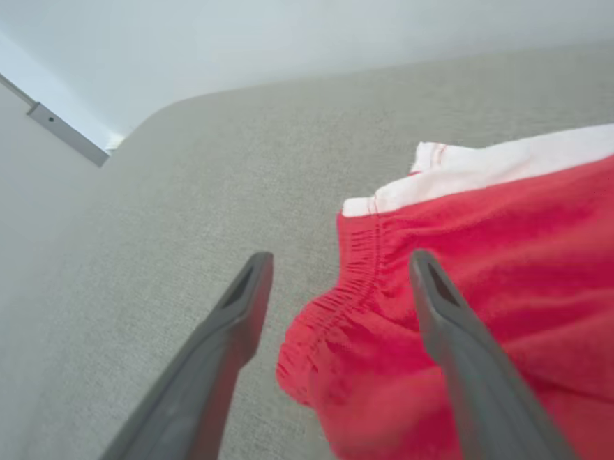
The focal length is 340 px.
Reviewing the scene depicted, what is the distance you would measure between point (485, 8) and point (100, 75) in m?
0.755

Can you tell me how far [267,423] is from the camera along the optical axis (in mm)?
172

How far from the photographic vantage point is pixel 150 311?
0.274 m

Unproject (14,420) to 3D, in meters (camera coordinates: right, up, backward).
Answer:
(-0.254, -0.165, -0.307)

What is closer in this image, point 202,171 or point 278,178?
point 278,178

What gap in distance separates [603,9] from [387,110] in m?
0.265

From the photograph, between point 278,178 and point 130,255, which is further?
point 130,255

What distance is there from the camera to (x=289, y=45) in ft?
1.742

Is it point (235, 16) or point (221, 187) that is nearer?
point (221, 187)

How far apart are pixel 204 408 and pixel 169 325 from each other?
0.206 m

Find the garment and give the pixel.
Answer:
(568, 252)

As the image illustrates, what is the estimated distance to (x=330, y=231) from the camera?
22.2cm

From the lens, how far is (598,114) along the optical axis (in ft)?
0.590

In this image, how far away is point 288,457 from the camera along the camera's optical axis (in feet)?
0.518

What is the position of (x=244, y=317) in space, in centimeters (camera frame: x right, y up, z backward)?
(-1.5, -2.1, -8.3)

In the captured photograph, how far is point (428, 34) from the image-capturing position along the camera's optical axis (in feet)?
1.387

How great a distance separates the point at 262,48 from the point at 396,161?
416 mm

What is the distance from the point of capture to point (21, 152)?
0.864m
